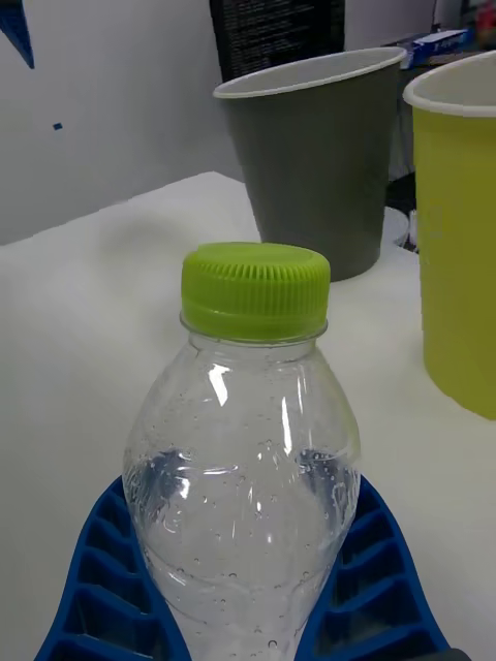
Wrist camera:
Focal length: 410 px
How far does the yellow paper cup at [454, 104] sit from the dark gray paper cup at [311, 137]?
approx. 21.0 cm
